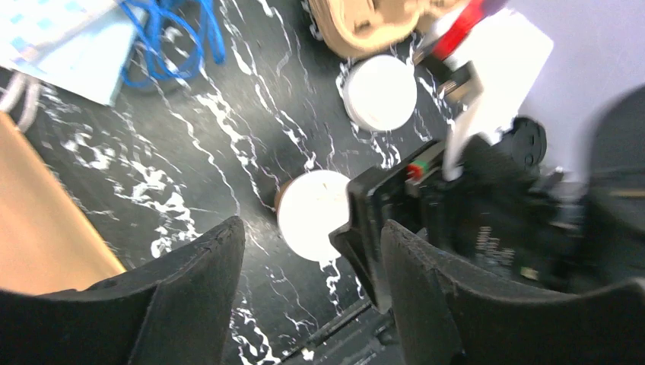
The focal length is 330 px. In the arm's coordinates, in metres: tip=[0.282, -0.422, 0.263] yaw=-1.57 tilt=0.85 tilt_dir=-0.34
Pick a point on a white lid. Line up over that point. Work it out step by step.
White lid: at (379, 90)
Where the gripper would land: (236, 182)
Offset right in the picture ≈ 0.164 m
Offset up in the picture ≈ 0.109 m
Picture right, in the arm's axes = (cos(yaw), sin(yaw)) = (cos(-1.57), sin(-1.57)) = (0.001, -1.000)
Picture up, in the arm's axes = (-sin(yaw), cos(yaw)) = (1.000, 0.001)
Move = offset right * picture right + offset up * picture up = 0.164 * (0.001, -1.000) + 0.109 * (1.000, 0.001) = (0.109, -0.164) m
New position = tip + move = (0.282, -0.422) + (0.109, -0.164) = (0.391, -0.586) m
Distance to move = sqrt(0.109^2 + (-0.164)^2) = 0.197 m
Lined up before moving (within 0.02 m)? 0.197 >= 0.02, so no
